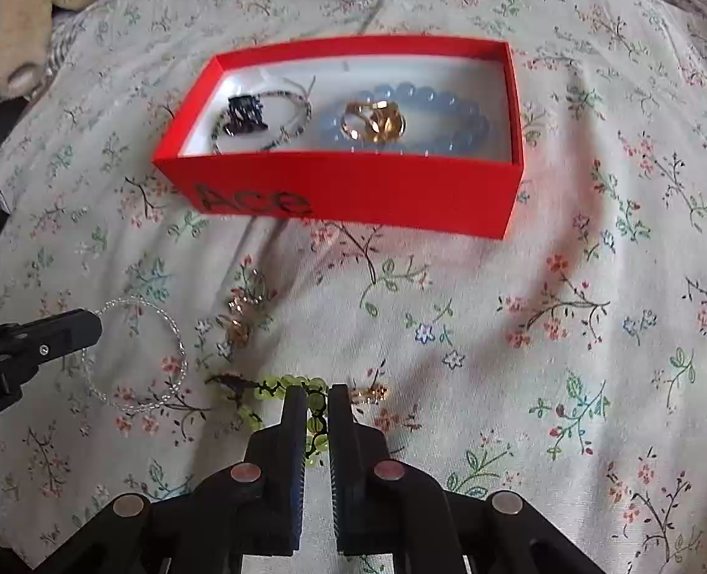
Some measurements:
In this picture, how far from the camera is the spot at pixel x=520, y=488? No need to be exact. 13 centimeters
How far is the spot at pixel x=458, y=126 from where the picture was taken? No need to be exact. 16 centimeters
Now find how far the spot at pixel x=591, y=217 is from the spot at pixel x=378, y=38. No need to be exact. 15 centimeters
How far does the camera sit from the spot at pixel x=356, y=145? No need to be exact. 17 centimeters
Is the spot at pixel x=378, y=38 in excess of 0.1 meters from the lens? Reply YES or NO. YES
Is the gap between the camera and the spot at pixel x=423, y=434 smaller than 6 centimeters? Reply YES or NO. NO
